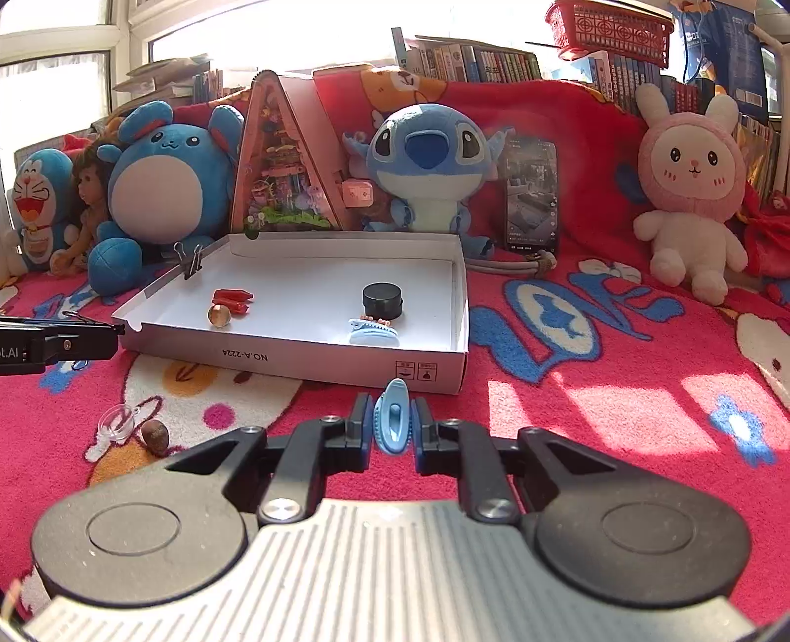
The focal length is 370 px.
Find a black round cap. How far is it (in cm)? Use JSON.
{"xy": [382, 300], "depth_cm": 30.6}
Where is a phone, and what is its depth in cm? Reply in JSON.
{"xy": [528, 166], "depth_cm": 44.5}
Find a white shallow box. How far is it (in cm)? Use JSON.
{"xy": [305, 279], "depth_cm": 38.9}
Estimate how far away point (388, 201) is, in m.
0.448
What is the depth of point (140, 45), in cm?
60.5
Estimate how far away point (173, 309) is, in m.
0.333
